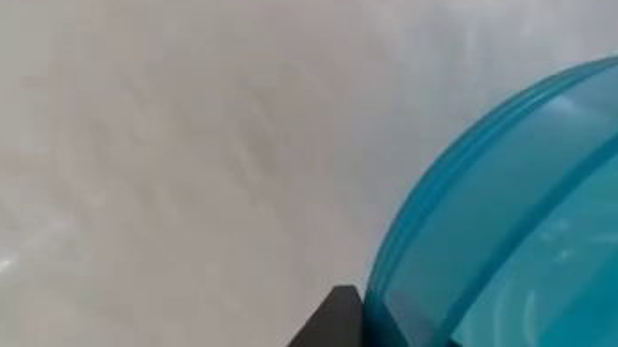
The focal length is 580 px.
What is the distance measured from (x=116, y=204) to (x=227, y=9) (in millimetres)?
61

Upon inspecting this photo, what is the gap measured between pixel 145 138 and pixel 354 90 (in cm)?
6.0

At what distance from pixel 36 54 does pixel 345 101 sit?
82mm

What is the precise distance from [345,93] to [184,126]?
46 mm

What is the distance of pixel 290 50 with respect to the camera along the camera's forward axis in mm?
157

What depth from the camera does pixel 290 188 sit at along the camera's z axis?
16.6cm

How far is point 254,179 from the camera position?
0.166m

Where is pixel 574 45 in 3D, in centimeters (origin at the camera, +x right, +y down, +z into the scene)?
(6.9, -3.3, 15.4)

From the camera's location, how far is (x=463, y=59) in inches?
6.13

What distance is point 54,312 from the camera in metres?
0.166

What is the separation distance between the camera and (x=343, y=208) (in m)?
0.167

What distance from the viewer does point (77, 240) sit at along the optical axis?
162 millimetres

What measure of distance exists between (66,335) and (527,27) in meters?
0.155

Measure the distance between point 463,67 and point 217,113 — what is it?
6.8cm

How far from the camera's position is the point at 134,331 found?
0.168 m

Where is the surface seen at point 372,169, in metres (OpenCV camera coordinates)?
(0.018, -0.001, 0.164)

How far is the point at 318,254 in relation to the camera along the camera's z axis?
170 mm

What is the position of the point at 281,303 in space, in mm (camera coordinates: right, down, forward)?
(-8, 40, 174)
